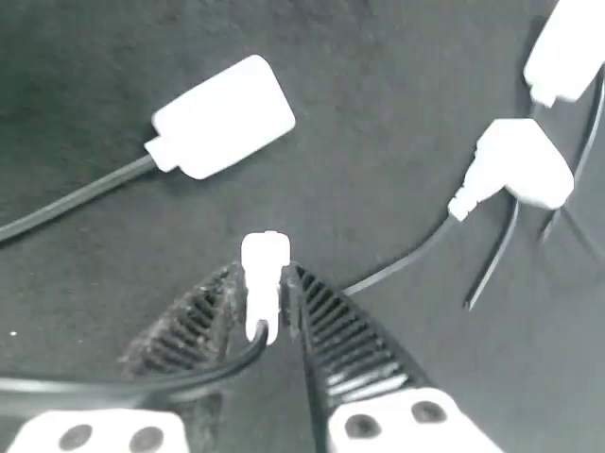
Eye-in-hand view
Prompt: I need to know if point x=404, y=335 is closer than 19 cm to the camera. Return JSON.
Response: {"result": false}

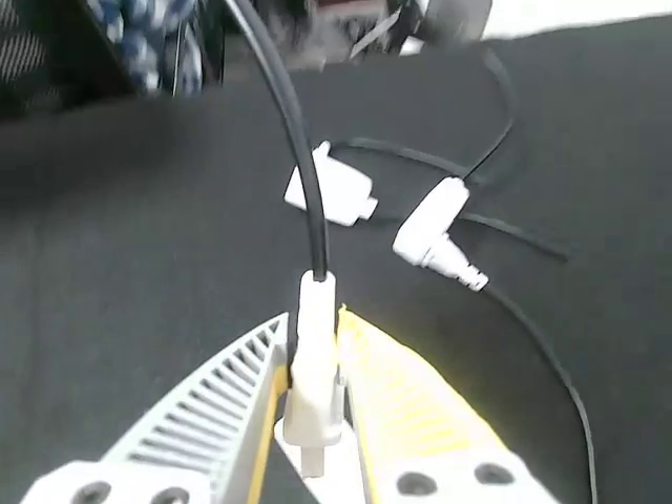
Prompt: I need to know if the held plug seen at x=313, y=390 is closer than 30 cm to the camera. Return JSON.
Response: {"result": true}

